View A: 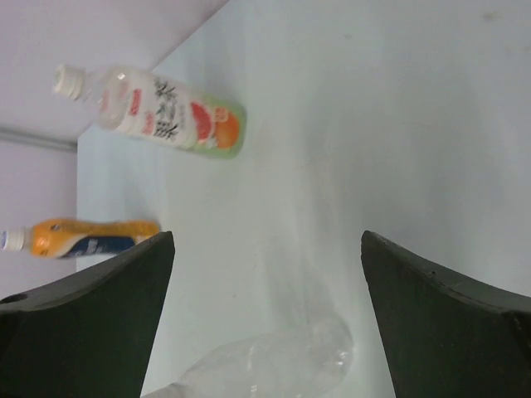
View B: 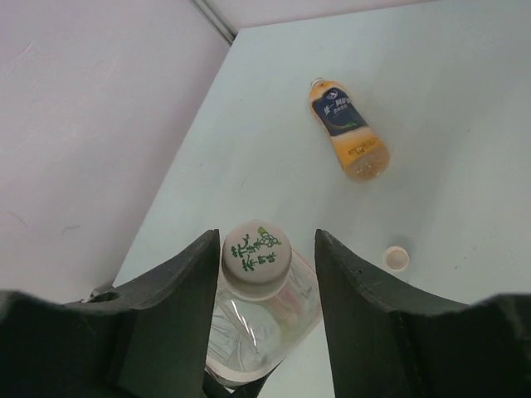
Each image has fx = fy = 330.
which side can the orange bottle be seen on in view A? left
